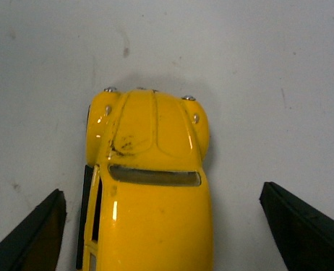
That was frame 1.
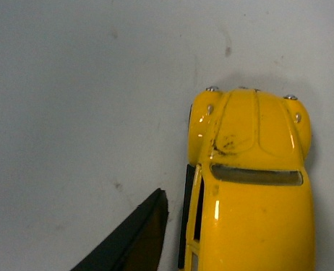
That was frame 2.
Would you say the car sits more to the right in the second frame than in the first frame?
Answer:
yes
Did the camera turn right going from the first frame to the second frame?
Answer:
no
